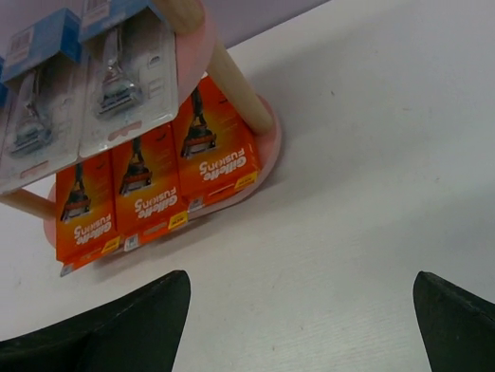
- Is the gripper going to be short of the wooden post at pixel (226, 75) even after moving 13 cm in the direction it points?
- yes
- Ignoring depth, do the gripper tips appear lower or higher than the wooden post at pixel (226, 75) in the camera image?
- lower
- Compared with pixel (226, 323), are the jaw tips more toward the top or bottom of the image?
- top
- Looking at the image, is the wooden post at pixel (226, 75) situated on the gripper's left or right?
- left
